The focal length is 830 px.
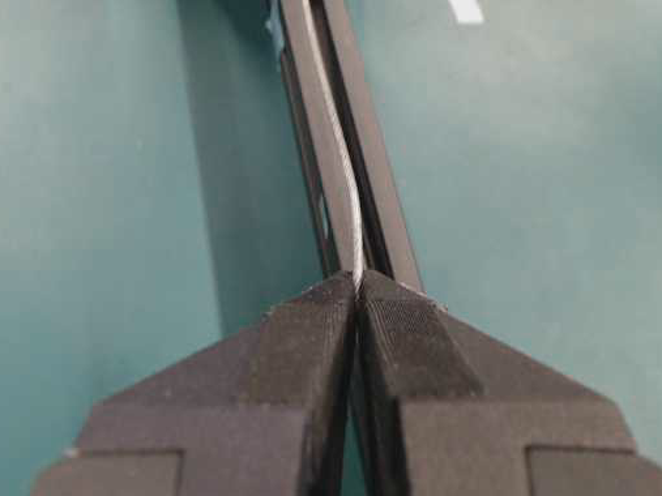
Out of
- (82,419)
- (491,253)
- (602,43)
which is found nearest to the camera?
(82,419)

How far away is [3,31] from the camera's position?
0.887 ft

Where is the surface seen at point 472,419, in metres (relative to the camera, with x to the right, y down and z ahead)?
(0.015, 0.018, 0.088)

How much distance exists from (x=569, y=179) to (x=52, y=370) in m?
0.171

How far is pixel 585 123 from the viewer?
28.8cm

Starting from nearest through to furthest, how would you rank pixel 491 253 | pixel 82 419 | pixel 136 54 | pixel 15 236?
pixel 82 419
pixel 15 236
pixel 491 253
pixel 136 54

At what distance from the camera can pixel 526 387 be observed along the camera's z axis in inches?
3.81

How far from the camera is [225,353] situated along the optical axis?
11.1cm

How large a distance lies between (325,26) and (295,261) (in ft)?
0.230

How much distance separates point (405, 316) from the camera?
5.19 inches

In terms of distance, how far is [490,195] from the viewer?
265 mm

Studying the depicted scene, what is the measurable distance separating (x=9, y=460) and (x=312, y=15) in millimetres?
150

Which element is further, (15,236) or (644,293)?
(644,293)

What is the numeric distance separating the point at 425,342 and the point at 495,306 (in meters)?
0.129

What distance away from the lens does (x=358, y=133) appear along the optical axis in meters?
0.221

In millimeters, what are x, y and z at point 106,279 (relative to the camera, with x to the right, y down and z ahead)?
(-62, 9, 229)

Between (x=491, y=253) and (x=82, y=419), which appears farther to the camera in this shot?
(x=491, y=253)

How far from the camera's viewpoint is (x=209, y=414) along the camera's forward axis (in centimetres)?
8.9

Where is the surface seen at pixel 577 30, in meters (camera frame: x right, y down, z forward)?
(0.093, -0.082, 0.313)

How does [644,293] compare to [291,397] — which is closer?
[291,397]

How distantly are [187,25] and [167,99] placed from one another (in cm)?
3.4

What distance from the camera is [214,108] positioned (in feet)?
0.876

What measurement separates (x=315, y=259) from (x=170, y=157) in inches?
2.19
